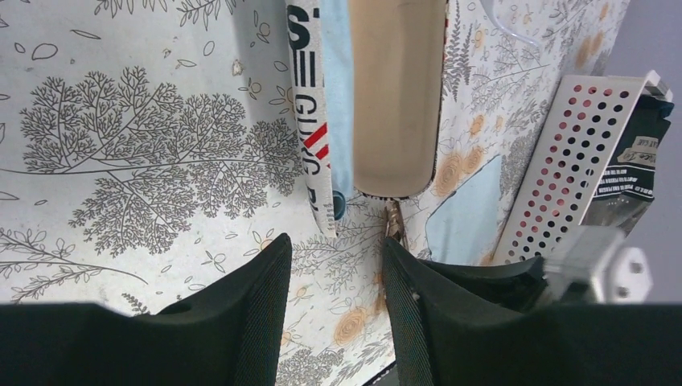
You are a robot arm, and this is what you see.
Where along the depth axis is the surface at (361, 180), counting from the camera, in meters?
Maybe 0.234 m.
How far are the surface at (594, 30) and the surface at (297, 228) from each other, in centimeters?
About 46.8 cm, straight-line.
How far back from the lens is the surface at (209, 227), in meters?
I'd estimate 0.192 m.
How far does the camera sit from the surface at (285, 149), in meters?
It's roughly 0.205 m from the lens.
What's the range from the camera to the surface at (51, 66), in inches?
The depth is 5.0 in.
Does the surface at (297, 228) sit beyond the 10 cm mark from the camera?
yep
